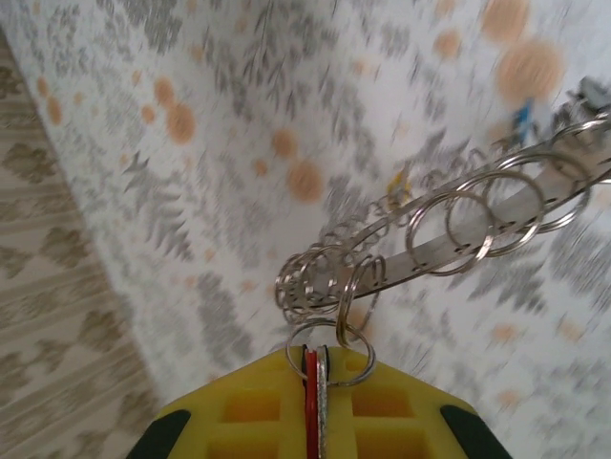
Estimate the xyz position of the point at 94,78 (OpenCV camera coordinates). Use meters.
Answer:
(-0.281, -0.197, 0.481)

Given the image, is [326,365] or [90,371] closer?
[326,365]

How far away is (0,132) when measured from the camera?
0.56 m

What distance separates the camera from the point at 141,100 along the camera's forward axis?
445 millimetres

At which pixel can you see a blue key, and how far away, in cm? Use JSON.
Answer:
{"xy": [520, 117], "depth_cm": 25.5}

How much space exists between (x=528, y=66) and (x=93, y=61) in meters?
0.49

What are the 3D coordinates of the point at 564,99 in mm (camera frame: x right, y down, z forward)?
(168, -85, 241)

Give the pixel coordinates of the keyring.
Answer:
(458,244)

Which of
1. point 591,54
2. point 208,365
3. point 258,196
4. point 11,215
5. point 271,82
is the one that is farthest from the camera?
point 11,215

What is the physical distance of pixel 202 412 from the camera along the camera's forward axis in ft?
0.20

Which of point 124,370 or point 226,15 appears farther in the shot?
point 124,370

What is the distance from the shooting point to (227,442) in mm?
58

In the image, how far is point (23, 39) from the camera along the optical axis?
1.781 ft

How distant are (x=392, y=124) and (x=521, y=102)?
0.301ft

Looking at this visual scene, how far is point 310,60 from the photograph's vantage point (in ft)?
1.06

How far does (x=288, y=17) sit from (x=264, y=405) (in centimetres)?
33.7

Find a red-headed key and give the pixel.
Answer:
[310, 402]

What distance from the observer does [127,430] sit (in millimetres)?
562

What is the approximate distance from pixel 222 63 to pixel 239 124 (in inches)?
2.45

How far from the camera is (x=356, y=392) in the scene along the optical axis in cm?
7.0
